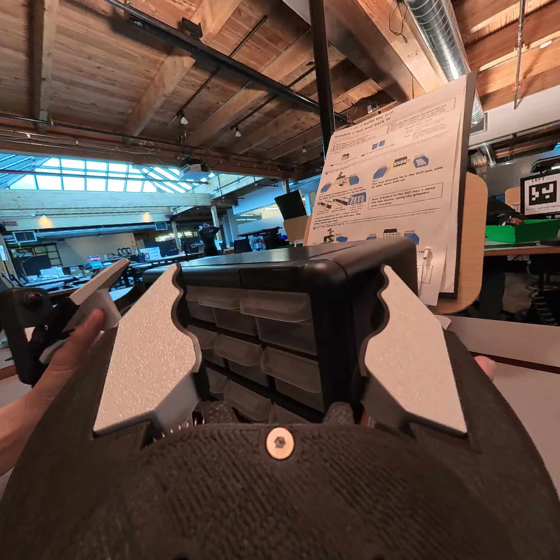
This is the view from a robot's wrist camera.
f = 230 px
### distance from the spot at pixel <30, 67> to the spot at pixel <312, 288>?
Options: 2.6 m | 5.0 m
5.0 m

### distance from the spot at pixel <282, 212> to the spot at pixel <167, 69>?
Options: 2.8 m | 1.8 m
2.8 m

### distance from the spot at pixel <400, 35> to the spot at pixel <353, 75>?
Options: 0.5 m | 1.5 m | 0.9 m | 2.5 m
1.5 m

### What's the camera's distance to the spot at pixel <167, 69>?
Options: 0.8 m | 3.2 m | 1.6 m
3.2 m

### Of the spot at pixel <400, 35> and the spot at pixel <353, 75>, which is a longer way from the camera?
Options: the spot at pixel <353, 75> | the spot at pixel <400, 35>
the spot at pixel <353, 75>

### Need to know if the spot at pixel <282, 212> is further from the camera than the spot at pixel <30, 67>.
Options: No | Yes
No

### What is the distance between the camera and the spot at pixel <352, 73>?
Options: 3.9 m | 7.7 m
3.9 m

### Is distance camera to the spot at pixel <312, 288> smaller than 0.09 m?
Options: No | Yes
No

